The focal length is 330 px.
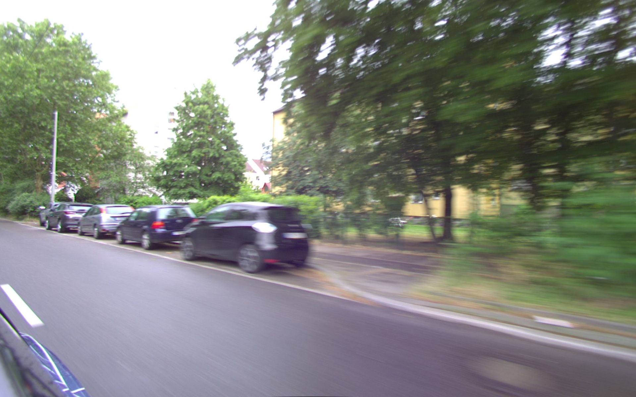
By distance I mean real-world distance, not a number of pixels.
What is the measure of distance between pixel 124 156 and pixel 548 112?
119ft

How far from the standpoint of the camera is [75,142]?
2937 cm

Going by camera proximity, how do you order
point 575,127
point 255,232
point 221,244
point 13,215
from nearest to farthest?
point 255,232 → point 221,244 → point 575,127 → point 13,215

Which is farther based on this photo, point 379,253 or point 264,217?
point 379,253

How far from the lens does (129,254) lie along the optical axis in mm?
9856

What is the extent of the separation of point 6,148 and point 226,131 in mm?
23584

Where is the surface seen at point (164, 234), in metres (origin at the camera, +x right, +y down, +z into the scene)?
(-4.66, 1.12, 10.38)

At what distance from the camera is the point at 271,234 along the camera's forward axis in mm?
6910

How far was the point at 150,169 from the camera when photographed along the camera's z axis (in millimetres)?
35859

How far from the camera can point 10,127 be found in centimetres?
3029

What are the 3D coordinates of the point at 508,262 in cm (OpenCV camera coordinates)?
(568, 182, 959)

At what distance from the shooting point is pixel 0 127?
2937 centimetres

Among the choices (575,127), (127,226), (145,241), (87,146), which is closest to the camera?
(575,127)

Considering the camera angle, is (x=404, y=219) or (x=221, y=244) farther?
(x=404, y=219)

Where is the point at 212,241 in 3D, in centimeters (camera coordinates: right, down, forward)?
(-246, 104, 807)

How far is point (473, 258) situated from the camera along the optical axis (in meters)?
10.3

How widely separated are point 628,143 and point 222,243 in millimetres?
9074

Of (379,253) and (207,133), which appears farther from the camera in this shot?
(207,133)

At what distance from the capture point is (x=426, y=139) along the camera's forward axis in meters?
13.0

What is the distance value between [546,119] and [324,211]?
8.96 m

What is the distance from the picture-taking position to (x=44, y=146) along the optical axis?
103 ft

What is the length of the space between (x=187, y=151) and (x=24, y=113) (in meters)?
12.7

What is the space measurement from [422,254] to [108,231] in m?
12.7
